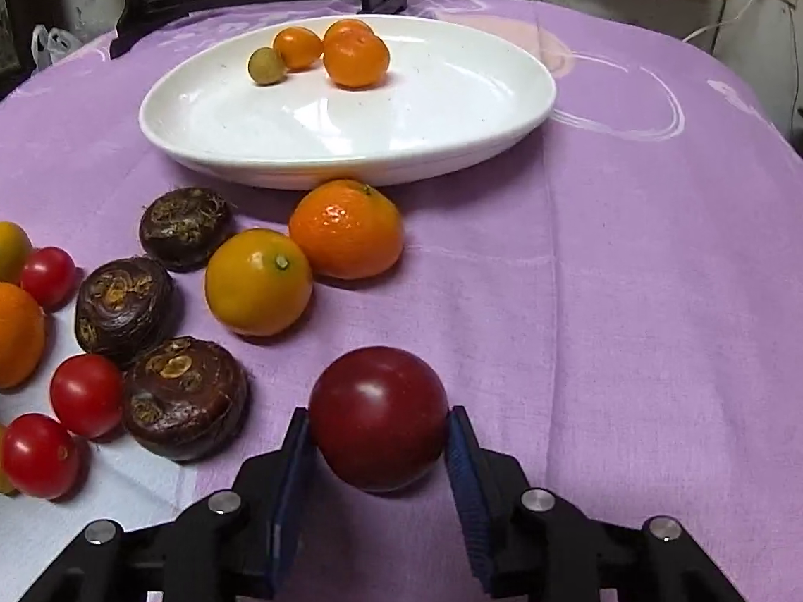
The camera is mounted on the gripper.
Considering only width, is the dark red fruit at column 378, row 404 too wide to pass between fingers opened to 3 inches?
No
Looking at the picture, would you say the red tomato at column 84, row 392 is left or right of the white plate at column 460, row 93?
left
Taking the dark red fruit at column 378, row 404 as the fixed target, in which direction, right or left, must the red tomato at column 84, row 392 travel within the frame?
right
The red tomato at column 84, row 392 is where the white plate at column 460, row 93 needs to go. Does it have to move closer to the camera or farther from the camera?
closer
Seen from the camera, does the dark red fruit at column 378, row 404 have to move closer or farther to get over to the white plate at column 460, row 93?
farther
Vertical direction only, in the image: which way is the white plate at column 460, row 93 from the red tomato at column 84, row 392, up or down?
up
